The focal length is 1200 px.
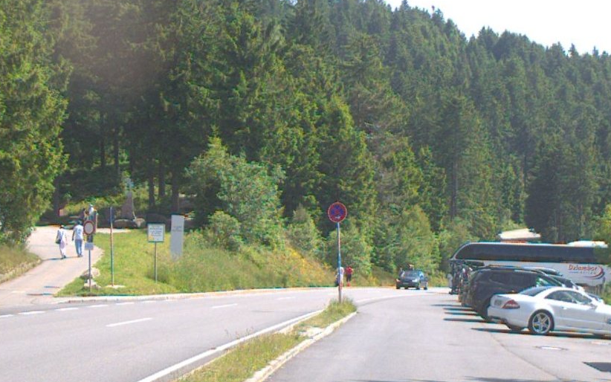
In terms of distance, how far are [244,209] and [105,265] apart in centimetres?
2179

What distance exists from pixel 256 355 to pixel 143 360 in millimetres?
2053

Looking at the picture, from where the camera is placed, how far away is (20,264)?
55495 mm

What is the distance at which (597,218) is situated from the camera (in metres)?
53.0

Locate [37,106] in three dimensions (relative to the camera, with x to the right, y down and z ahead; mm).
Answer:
(-10560, -3152, 47421)

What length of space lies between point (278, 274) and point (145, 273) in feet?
71.6

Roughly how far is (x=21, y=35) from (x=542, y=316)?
27.7 m

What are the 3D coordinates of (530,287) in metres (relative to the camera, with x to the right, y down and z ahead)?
(6.29, 2.61, 33.61)

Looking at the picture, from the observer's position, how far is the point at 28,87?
4757cm

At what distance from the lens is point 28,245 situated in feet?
195

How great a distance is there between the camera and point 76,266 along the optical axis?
58628 mm

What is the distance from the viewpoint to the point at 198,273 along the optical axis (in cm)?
6216

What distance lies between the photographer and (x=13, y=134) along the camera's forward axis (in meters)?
47.7

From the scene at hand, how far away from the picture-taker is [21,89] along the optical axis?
1864 inches

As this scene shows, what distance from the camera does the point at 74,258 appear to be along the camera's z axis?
61944 mm

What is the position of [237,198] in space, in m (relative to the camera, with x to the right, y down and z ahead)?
(-4.52, 0.49, 79.62)
